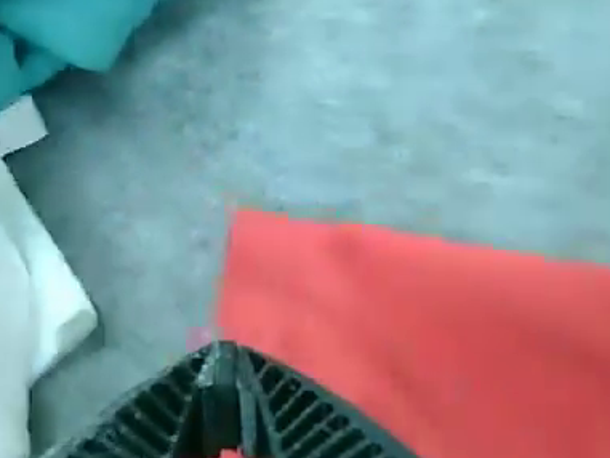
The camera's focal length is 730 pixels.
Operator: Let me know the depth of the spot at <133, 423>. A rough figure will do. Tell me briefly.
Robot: 10 cm from the camera.
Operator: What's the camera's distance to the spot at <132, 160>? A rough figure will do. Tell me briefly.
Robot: The depth is 20 cm.
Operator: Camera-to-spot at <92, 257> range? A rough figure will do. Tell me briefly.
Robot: Close to 20 cm.
